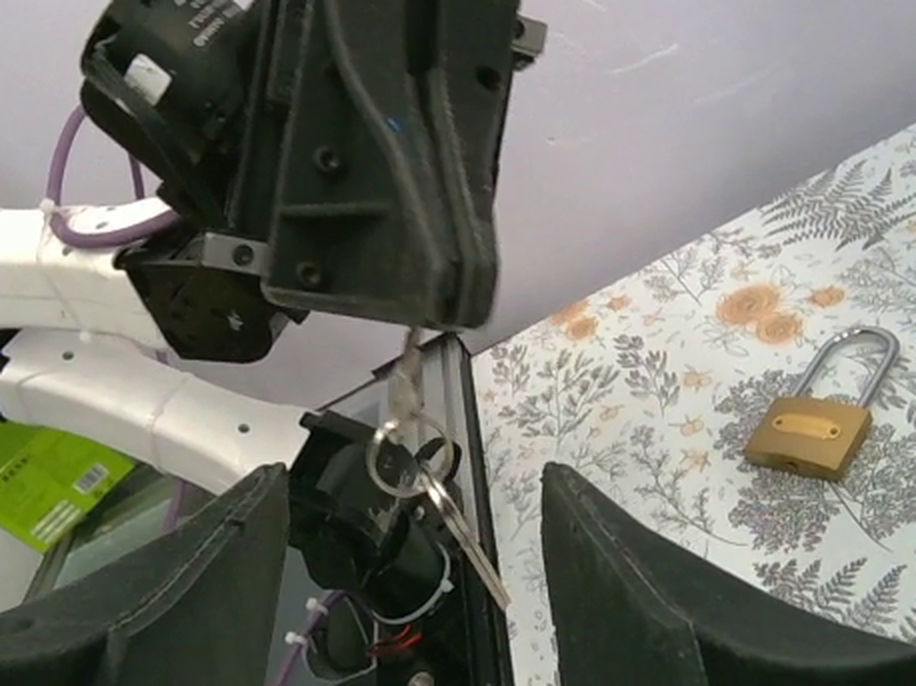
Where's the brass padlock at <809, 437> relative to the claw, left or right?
right

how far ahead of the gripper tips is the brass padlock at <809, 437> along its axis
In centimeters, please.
18.0

